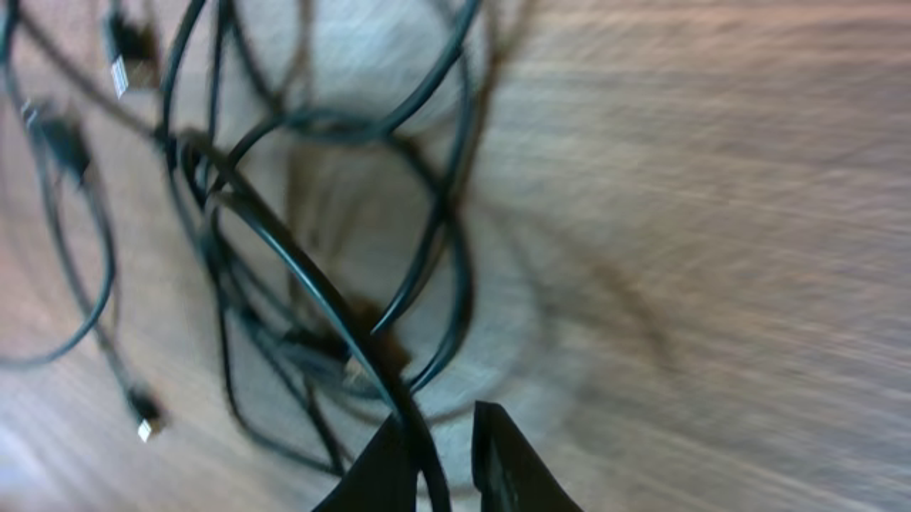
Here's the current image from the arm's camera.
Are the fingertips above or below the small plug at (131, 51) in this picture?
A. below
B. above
A
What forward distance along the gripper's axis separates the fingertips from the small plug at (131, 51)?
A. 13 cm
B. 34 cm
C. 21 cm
A
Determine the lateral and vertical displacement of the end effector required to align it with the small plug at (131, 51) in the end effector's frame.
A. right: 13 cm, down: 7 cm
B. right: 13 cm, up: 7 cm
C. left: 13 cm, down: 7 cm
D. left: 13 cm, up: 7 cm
D
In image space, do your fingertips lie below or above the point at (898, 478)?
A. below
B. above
B
